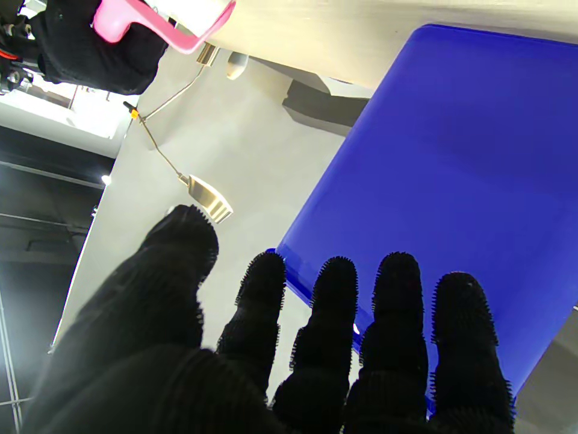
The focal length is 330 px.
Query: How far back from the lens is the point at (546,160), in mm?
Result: Approximately 202 millimetres
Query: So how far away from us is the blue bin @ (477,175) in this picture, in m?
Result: Approximately 0.224 metres
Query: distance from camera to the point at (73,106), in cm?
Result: Approximately 504.7 centimetres
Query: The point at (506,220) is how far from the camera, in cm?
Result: Approximately 20.9 centimetres
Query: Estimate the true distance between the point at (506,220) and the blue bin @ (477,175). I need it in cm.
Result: Approximately 3.6 centimetres
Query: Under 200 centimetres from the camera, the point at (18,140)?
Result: No
